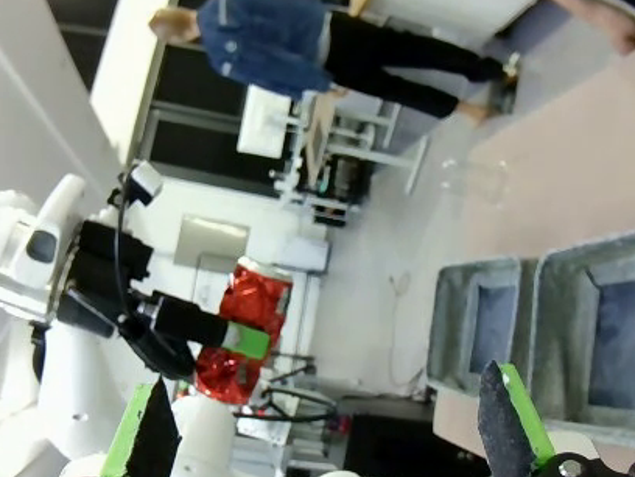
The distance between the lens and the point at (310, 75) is 8.4 ft.
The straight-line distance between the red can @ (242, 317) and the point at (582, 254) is 1.4 ft.
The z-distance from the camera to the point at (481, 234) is 3.6 ft.
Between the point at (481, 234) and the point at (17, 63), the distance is 8.9 ft.
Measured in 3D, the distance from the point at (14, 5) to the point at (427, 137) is 9.2 ft.
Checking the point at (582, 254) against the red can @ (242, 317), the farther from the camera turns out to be the point at (582, 254).
